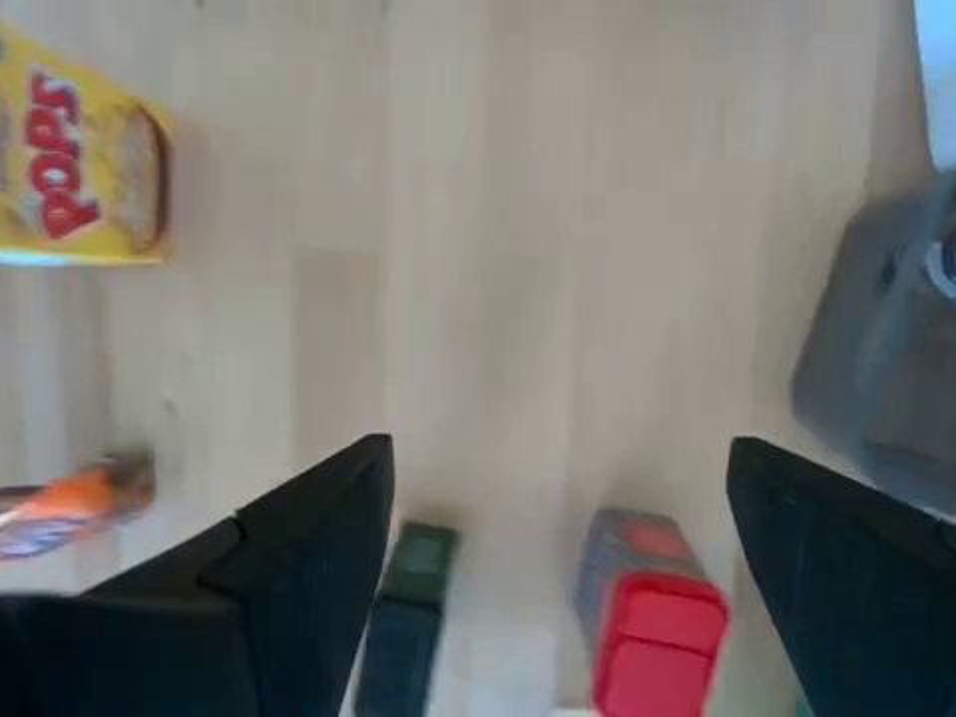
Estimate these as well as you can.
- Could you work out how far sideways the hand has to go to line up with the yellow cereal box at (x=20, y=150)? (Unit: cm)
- left: 17.9 centimeters
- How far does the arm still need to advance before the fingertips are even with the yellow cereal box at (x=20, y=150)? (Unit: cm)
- approximately 13.6 centimeters
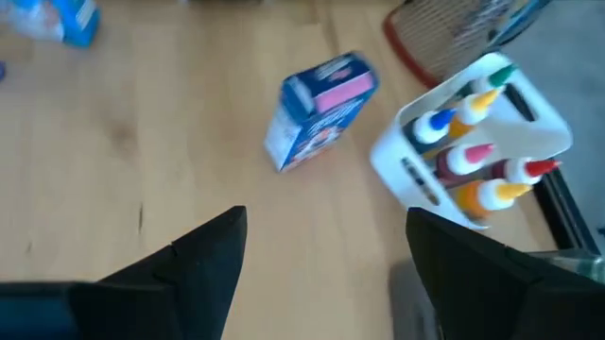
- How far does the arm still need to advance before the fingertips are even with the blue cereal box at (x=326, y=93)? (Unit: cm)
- approximately 14.1 centimeters
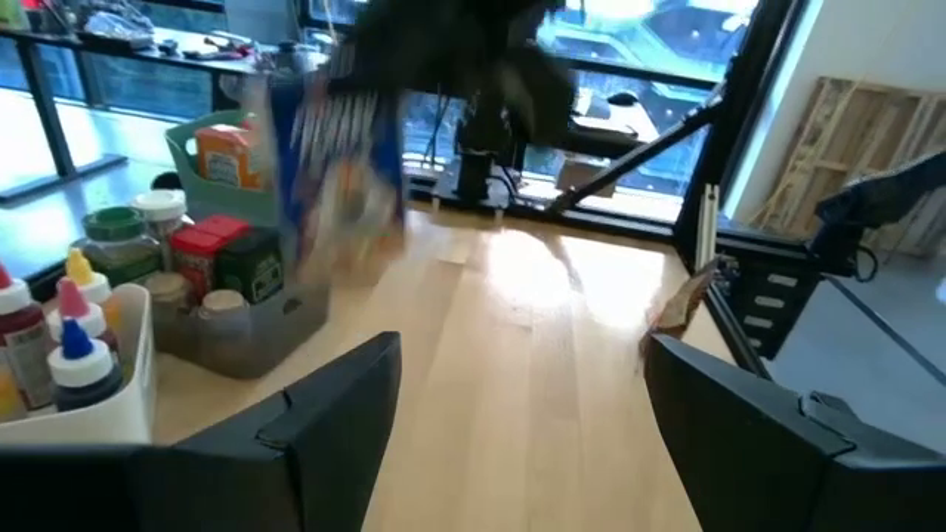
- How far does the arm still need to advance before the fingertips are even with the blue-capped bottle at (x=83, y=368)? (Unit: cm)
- approximately 14.3 centimeters
